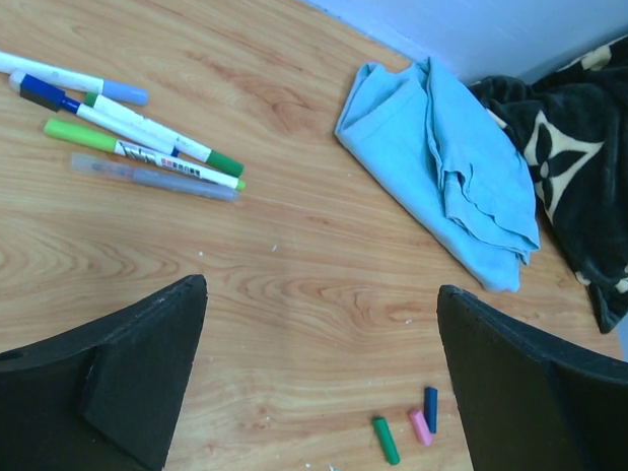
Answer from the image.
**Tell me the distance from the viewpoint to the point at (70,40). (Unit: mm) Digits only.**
293

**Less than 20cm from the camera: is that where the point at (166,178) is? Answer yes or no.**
no

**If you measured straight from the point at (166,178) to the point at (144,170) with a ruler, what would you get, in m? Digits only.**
0.016

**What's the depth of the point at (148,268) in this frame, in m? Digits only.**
0.281

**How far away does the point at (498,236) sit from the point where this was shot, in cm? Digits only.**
48.7

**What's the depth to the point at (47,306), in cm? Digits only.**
24.2

